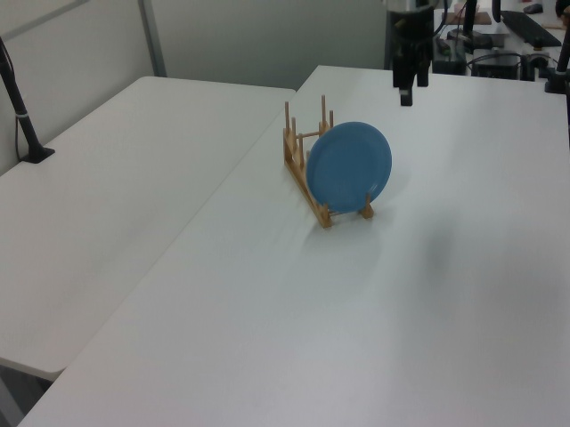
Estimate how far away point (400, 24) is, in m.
0.952
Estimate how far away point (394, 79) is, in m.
0.976
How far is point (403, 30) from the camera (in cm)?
95.6
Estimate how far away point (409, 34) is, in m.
0.954
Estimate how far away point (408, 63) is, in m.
0.959
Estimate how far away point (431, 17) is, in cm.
94.9
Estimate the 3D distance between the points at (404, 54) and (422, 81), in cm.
12.7
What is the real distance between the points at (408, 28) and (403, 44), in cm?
2.8
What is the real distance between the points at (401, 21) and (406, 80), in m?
0.101
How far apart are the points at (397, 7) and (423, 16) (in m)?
0.048
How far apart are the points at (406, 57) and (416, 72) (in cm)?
4.9
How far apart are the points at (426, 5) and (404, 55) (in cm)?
8.8
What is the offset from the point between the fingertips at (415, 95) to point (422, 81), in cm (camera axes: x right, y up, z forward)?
1.9, 3.3, 2.2
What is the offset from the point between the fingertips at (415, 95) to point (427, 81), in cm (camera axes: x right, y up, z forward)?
2.9, 3.2, 1.7
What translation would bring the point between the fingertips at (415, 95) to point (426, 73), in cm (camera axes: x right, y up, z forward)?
2.3, 4.6, 0.9
